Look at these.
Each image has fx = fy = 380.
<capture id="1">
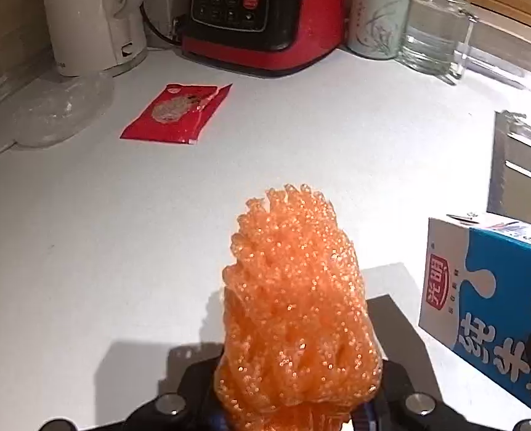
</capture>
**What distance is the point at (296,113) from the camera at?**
Maybe 16.2 in.

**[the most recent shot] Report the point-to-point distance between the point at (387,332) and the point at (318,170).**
Roughly 6.6 in in a straight line.

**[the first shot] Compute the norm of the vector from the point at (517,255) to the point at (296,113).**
About 12.8 in apart.

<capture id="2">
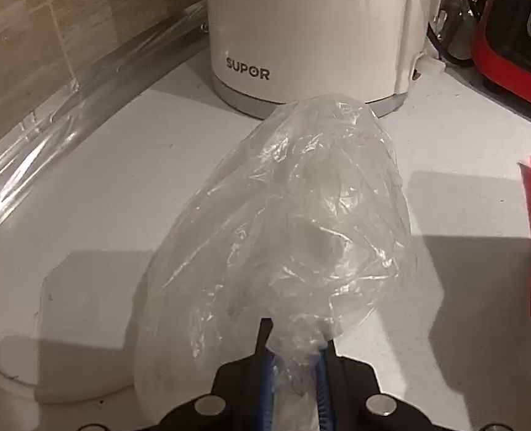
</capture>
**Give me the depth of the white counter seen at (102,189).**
Depth: 8.1 in.

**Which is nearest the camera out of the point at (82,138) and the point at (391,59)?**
The point at (391,59), I think.

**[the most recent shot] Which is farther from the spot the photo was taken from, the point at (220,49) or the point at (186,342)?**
The point at (220,49) is more distant.

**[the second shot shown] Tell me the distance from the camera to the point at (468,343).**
Close to 5.4 in.

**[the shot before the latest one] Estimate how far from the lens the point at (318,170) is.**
Depth: 13.7 in.

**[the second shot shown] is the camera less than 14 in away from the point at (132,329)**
yes

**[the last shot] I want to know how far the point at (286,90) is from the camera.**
That's 8.4 in.

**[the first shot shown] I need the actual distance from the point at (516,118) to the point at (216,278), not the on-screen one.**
Around 18.4 in, point to point.

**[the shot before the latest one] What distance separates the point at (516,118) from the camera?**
About 17.4 in.

